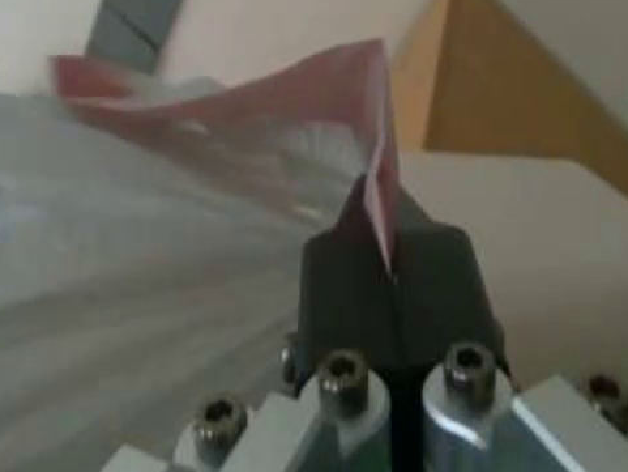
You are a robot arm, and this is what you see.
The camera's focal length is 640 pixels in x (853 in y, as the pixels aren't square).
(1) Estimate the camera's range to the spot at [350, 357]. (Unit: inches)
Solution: The spot at [350, 357] lies at roughly 3.8 inches from the camera.
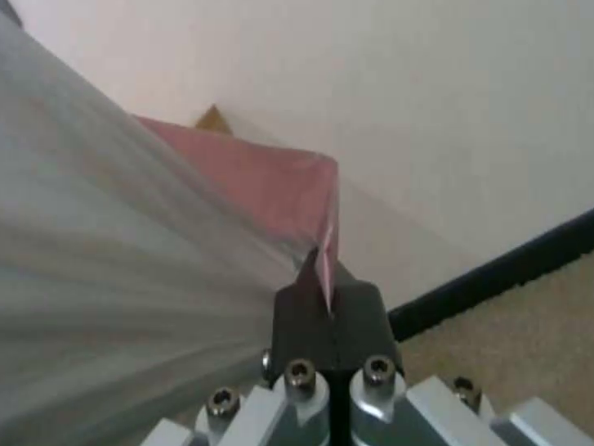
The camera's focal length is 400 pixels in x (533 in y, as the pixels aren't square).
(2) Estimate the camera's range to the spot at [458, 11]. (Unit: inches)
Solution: The spot at [458, 11] lies at roughly 21.4 inches from the camera.
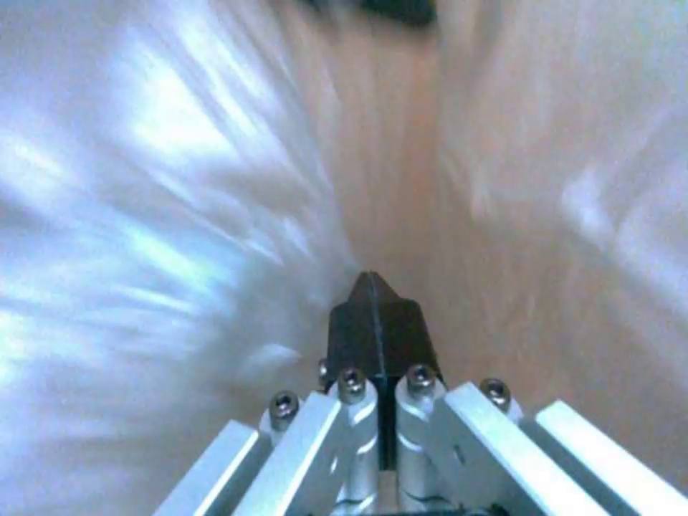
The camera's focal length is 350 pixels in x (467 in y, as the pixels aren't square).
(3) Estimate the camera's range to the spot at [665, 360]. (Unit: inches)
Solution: The spot at [665, 360] lies at roughly 8.0 inches from the camera.
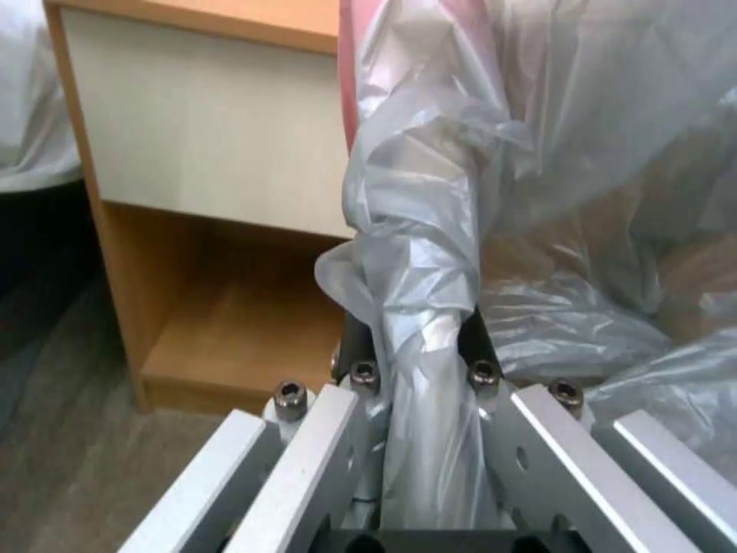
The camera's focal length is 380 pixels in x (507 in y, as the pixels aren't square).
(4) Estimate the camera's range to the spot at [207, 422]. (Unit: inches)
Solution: The spot at [207, 422] lies at roughly 22.5 inches from the camera.
